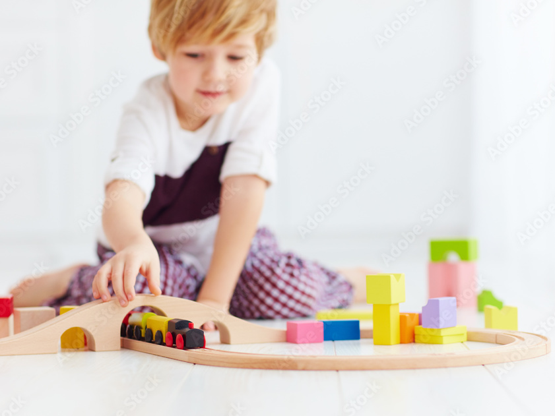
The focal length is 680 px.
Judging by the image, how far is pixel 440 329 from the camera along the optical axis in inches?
32.0

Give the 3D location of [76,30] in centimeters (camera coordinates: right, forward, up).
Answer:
(-86, 288, 76)

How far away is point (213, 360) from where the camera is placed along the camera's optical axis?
27.0 inches

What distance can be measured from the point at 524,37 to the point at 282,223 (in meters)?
1.34

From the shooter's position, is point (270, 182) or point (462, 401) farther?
point (270, 182)

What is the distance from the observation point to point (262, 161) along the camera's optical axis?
3.92ft

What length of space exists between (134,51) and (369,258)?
1.32m

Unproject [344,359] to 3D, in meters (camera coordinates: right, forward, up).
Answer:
(0.06, 0.66, -0.15)

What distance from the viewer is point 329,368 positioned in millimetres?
654

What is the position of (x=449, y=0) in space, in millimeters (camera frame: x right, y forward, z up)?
(704, 2783, 847)

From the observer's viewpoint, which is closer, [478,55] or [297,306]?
[297,306]

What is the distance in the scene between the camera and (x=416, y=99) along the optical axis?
280cm

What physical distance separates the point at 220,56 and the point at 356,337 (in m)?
0.51

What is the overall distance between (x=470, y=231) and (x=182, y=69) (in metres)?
1.92

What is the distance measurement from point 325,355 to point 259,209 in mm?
490

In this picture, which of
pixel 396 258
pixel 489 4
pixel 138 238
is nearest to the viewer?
pixel 138 238

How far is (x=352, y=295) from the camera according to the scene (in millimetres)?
1389

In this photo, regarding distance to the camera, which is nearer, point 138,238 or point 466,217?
point 138,238

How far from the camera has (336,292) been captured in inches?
53.7

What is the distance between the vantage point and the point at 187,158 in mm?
1244

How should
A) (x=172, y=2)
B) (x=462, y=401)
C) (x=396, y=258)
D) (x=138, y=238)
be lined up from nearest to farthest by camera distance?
(x=462, y=401), (x=138, y=238), (x=172, y=2), (x=396, y=258)

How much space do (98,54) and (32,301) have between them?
5.92ft

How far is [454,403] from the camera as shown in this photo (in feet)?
1.77
